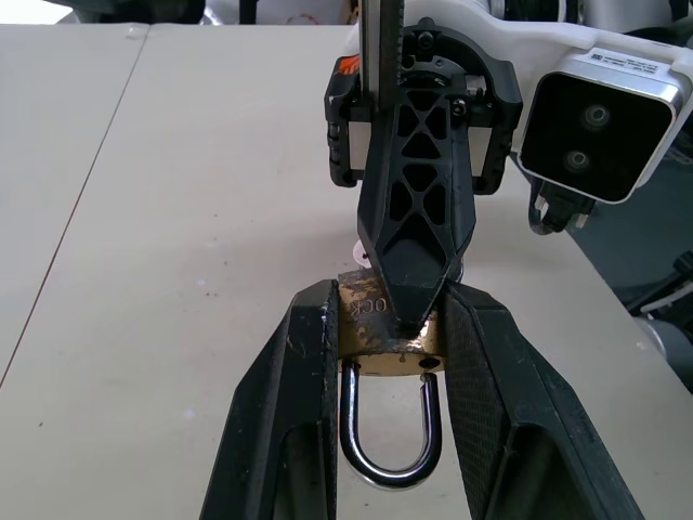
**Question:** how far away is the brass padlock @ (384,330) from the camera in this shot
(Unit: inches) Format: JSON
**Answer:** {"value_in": 3.5}

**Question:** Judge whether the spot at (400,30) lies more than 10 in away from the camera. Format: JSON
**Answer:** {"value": false}

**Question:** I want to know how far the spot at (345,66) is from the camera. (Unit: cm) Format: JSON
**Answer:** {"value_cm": 13.7}

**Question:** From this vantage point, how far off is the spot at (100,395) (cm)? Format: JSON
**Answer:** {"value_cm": 22.3}

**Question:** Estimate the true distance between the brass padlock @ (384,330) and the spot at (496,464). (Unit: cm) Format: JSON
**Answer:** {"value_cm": 3.4}

